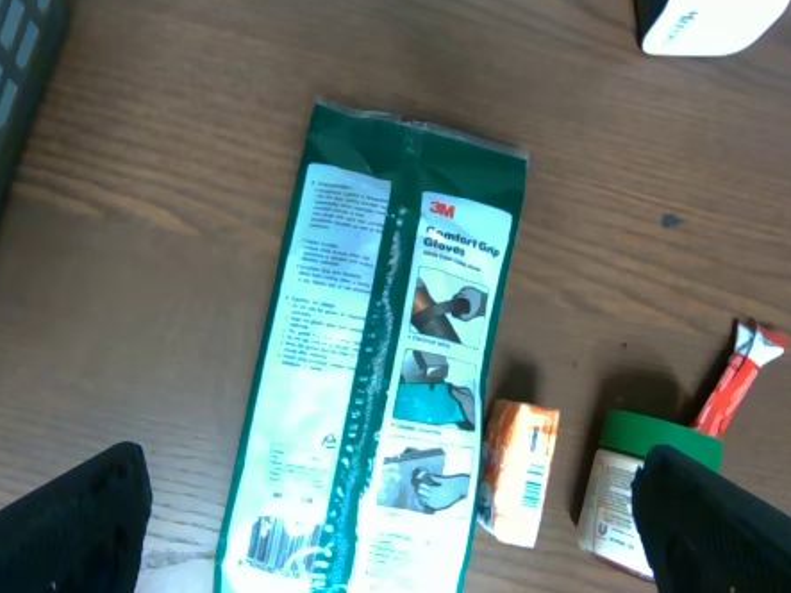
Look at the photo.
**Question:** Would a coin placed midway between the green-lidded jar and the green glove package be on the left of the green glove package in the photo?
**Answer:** No.

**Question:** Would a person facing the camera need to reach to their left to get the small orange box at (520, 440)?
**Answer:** Yes.

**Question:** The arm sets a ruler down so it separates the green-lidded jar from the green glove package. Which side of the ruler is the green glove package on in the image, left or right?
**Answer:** Left.

